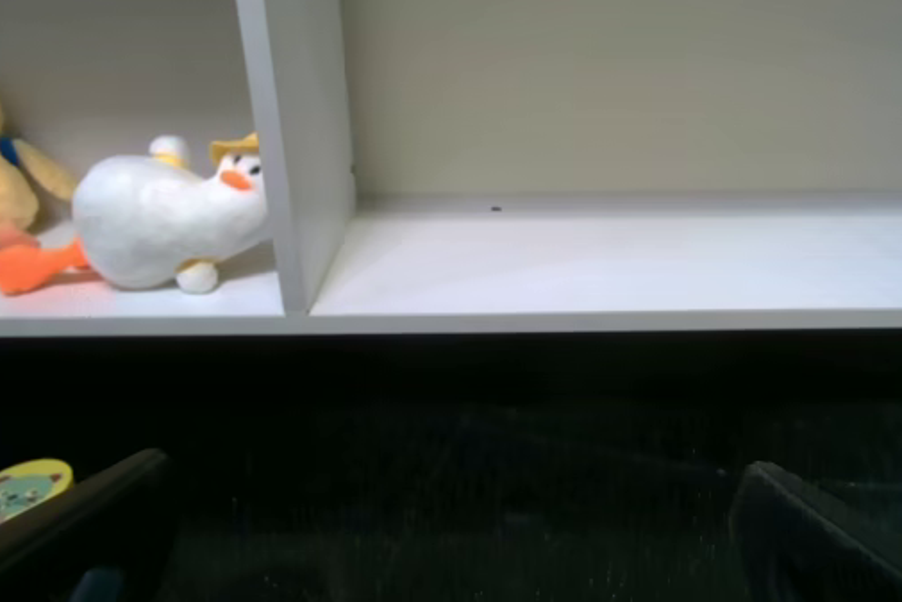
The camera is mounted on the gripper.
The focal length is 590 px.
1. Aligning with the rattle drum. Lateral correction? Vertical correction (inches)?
left: 9.5, down: 6.7
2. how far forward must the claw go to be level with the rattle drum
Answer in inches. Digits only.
5.4
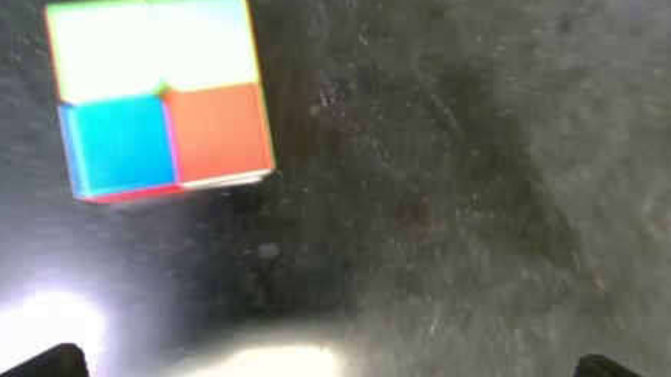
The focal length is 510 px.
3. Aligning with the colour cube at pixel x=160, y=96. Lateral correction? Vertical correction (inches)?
left: 1.8, up: 1.4
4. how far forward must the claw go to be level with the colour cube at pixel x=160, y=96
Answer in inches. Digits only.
2.1
